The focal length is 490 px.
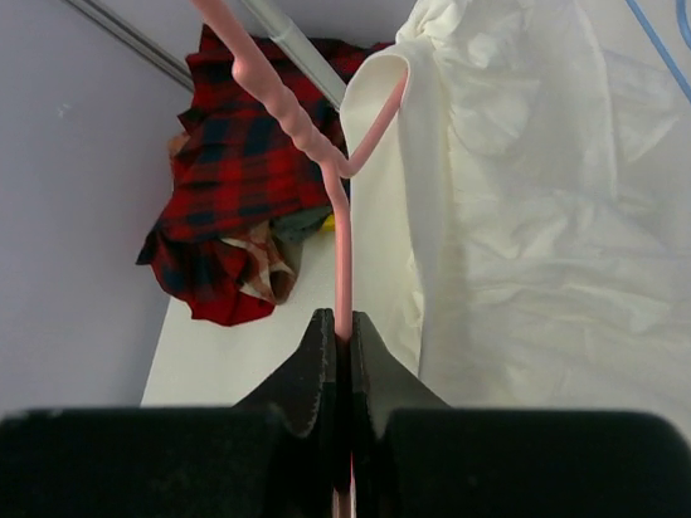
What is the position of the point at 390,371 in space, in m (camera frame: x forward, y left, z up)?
(0.095, -0.009, -0.022)

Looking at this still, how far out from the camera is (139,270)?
93.3cm

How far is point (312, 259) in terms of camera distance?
0.771 metres

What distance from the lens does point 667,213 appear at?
1.671 feet

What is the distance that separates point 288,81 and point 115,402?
2.131 ft

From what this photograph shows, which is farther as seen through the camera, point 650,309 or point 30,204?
point 30,204

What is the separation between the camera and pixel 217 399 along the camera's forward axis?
2.598 feet

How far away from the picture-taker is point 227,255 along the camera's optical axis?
72.1cm

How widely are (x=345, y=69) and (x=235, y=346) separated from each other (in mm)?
461

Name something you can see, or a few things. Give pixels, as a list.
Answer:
- pink hanger [340, 220]

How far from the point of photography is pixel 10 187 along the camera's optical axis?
756 mm

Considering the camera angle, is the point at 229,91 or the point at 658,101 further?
the point at 229,91

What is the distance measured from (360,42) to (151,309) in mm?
625

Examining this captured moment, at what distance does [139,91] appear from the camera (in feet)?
3.044

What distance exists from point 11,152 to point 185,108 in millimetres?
348

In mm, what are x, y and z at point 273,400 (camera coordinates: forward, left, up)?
(81, 12, -23)

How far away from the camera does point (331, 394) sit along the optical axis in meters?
0.086

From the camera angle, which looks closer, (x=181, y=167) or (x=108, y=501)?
(x=108, y=501)
